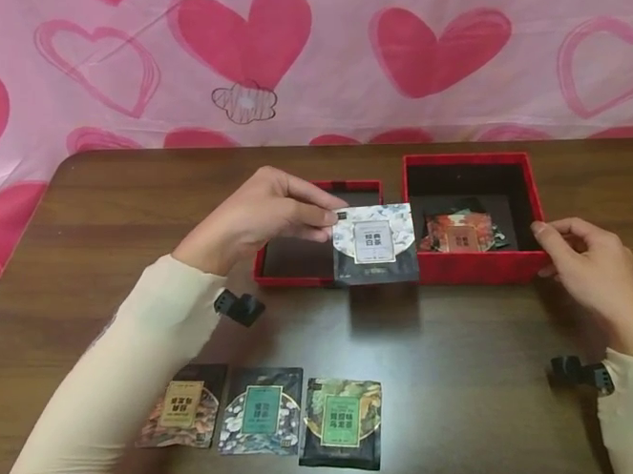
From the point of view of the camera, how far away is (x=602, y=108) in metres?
0.545

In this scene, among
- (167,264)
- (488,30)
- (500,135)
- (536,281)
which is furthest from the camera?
(500,135)

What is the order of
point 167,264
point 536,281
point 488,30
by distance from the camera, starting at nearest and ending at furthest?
point 167,264, point 488,30, point 536,281

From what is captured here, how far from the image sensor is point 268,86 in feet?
1.838

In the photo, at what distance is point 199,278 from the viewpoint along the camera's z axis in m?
0.367

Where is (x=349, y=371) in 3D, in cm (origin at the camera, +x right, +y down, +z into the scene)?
(3.6, 16.1, 49.4)

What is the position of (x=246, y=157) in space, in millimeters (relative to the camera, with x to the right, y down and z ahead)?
(-110, -140, 704)

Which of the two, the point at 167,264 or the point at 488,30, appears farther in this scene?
the point at 488,30

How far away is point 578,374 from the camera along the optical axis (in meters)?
0.415

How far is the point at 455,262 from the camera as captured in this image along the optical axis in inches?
18.42

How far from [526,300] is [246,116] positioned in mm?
450

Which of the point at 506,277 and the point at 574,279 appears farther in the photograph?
the point at 506,277

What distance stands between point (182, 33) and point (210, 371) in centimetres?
42.1

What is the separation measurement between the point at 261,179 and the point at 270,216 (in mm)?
45

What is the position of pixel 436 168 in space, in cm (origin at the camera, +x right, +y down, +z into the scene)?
(15.3, -9.6, 54.9)

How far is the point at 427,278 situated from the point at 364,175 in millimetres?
279

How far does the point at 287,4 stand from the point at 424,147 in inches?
12.29

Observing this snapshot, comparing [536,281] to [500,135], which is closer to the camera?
[536,281]

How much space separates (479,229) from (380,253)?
0.192 meters

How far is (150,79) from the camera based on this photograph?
1.867 feet

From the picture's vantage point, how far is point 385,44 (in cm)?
47.6

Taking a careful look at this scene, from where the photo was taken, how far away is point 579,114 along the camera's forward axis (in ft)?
1.834

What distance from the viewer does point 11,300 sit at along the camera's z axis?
0.597 meters
